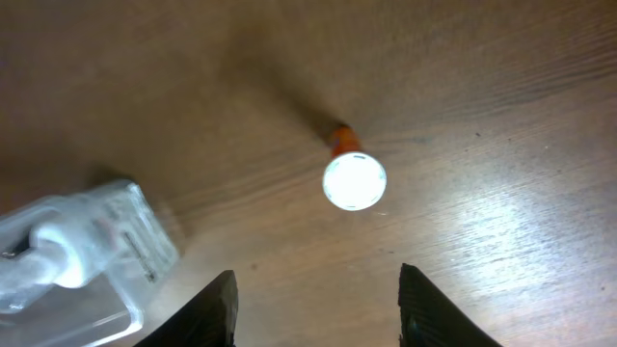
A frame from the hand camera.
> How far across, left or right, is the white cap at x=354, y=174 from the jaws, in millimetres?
right by 27 mm
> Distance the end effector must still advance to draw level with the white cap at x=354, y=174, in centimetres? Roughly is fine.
around 9 cm
